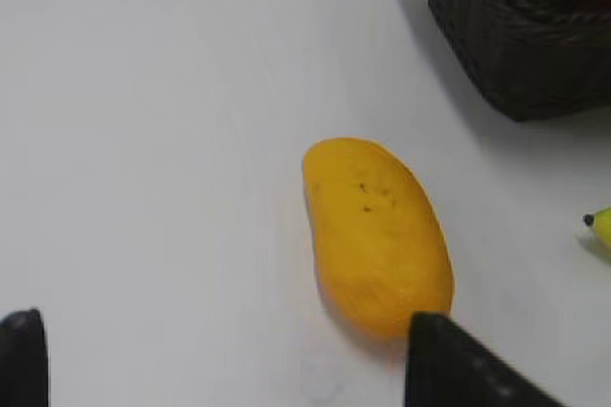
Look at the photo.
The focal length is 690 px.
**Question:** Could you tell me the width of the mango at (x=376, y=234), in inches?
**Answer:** 2.4 in

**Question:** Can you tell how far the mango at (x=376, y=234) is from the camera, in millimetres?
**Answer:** 322 mm

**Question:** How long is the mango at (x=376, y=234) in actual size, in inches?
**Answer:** 4.3 in

